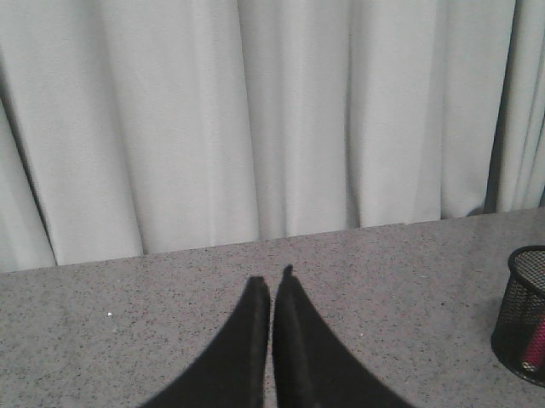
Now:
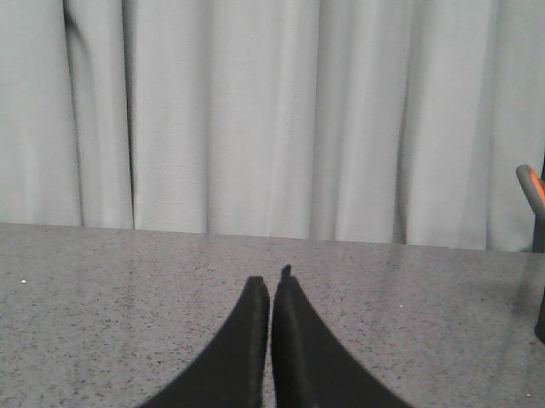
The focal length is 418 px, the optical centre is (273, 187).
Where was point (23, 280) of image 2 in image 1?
out of view
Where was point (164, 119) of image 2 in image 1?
[63, 139]
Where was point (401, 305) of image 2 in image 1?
[362, 331]
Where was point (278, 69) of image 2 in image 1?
[195, 61]
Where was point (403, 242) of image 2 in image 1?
[357, 225]
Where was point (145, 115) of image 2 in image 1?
[36, 137]
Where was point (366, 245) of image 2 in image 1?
[320, 237]
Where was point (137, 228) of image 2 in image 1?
[60, 263]
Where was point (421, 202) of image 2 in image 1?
[374, 183]
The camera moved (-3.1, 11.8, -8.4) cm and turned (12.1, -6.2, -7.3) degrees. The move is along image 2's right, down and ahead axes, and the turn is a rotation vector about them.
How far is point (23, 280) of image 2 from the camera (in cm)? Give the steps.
In image 1: out of view, so can't triangulate
Depth ~ 45.1 cm
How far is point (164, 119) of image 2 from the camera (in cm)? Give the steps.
In image 1: (63, 139)
Lens distortion: small
With the camera's turn undone = (63, 139) rotated by (-12.1, 6.2, 7.3) degrees = (120, 205)
Shift in y = 205 - 119 = 86 px
Pixels from centre = 205 - 187 = 18 px
Depth = (focal length * move down - pixels from centre * move ahead) / shift = (418 * 11.8 - 18 * (-8.4)) / 86 = (4932.4 - (-151.2)) / 86 = 5083.6 / 86 = 59.1 cm
